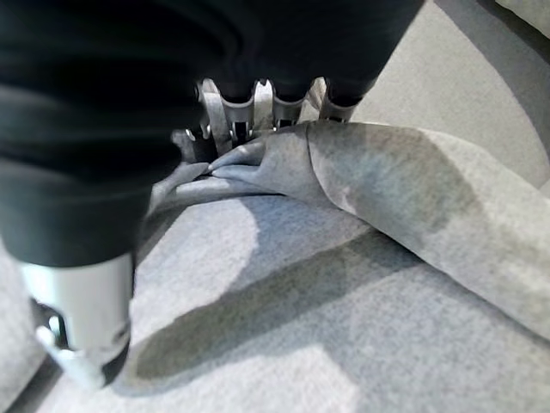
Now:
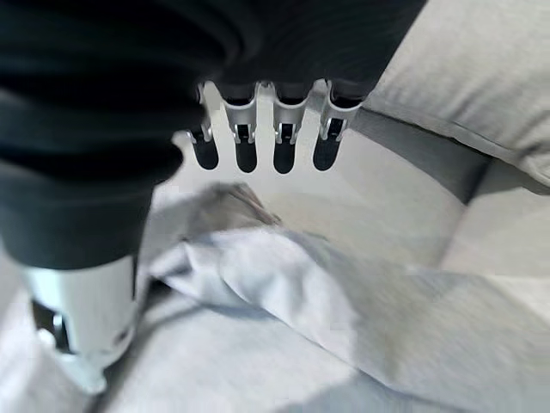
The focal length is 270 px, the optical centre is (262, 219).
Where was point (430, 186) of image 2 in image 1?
[529, 131]
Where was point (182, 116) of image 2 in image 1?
on the gripper
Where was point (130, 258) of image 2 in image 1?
on the gripper
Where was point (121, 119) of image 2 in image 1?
on the gripper
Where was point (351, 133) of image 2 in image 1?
[458, 36]
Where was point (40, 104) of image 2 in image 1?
on the gripper
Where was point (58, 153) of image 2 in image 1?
on the gripper
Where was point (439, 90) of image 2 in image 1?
out of view
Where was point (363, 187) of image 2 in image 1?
[450, 111]
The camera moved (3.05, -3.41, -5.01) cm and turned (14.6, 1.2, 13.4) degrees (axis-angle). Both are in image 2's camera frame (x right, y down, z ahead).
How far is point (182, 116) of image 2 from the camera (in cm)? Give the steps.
Match in image 1: it moves with the camera, so can't triangulate
Depth ≈ 5.5 cm
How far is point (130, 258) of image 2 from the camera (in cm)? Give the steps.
Match in image 1: it moves with the camera, so can't triangulate
Depth ≈ 6.7 cm
